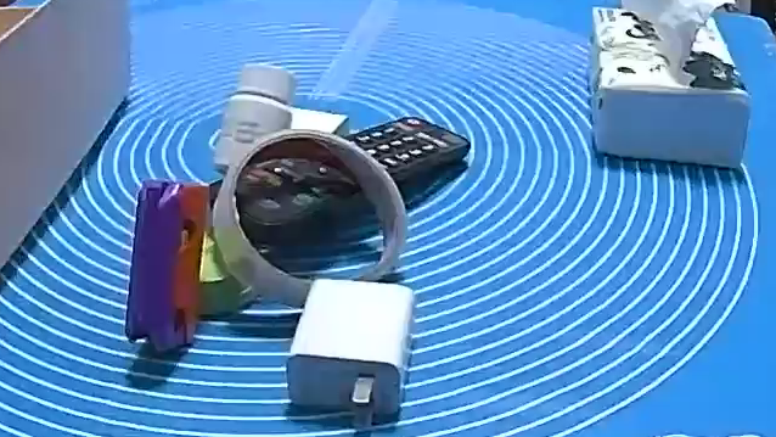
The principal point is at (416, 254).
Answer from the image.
How is the black remote control positioned relative to the camera? Give its x, y, z in millimeters, where the axes are x right, y down, z forward.
(-46, -34, 424)
how far is the white charger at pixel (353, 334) from the camera along each axis (x right, y down, z forward)? give three numbers in millimeters.
(-15, 25, 354)
